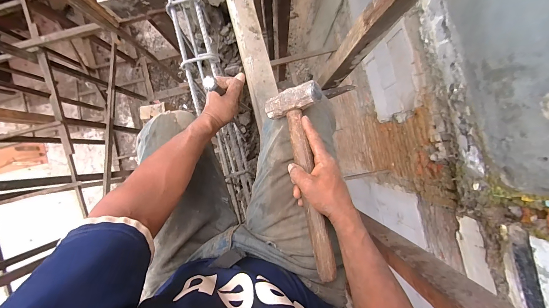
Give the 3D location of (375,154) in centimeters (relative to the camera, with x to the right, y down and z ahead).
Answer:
(93.4, 0.5, 227.1)

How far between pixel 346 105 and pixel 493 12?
6.228ft

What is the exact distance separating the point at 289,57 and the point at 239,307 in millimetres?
1956

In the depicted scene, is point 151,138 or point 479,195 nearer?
point 151,138

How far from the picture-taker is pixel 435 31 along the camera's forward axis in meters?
1.128

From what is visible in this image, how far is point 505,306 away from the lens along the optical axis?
374mm

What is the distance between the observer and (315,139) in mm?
390

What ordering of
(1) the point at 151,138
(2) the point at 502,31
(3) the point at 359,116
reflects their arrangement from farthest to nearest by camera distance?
1. (3) the point at 359,116
2. (2) the point at 502,31
3. (1) the point at 151,138

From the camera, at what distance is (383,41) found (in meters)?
1.679

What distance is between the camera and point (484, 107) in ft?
3.196

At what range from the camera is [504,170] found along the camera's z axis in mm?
955

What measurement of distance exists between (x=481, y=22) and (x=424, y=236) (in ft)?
4.483

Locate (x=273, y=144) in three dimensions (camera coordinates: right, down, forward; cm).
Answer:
(-0.1, -1.7, 45.3)

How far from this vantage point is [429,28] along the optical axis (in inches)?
45.78

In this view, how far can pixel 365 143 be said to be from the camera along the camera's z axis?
243.7cm

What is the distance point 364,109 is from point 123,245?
7.566 ft

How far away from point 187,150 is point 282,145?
163 mm

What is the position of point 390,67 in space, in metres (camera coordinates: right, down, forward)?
(0.787, -0.588, 1.676)

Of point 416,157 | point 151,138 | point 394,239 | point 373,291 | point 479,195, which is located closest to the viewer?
point 373,291

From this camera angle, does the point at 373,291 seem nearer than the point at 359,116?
Yes

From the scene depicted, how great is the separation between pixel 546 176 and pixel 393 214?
1390 mm

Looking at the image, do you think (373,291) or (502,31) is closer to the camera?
(373,291)

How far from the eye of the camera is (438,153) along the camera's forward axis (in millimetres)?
1376
